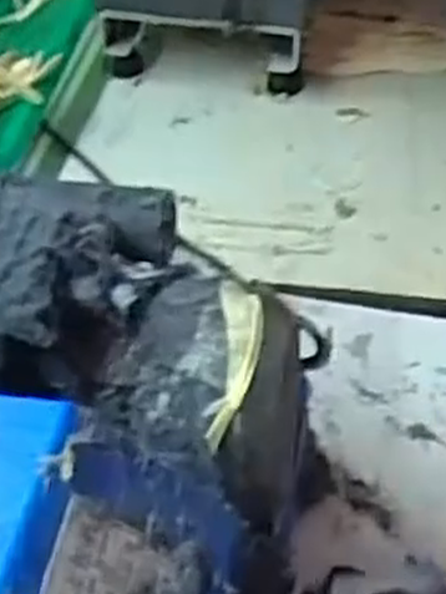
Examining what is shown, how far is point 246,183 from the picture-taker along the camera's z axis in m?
0.828

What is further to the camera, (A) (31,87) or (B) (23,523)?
(A) (31,87)

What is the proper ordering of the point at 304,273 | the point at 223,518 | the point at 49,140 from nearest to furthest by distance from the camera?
the point at 223,518 → the point at 304,273 → the point at 49,140

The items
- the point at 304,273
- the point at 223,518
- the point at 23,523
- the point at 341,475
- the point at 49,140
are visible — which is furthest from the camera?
the point at 49,140

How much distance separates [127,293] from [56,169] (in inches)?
16.57

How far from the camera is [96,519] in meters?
0.373

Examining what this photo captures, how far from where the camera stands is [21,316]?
0.436 metres

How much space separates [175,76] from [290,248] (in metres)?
0.217

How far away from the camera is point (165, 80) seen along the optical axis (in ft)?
2.941

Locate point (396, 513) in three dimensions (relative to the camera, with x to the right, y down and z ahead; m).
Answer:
(0.111, 0.137, 0.625)

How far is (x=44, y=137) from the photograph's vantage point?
0.864 metres

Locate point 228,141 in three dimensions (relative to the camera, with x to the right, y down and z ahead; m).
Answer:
(0.005, -0.140, 0.869)

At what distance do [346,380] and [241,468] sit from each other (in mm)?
259

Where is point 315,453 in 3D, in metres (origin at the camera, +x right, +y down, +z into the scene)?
(0.061, 0.101, 0.639)

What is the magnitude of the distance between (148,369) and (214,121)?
462 millimetres

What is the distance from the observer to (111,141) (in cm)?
86.3

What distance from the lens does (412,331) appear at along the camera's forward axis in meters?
0.719

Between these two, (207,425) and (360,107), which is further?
(360,107)

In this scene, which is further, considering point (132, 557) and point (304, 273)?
point (304, 273)

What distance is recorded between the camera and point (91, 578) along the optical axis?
1.186 ft

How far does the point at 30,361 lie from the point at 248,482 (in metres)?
0.114

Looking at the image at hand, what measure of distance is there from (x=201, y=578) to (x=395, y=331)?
365 mm

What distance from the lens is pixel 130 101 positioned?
912 millimetres
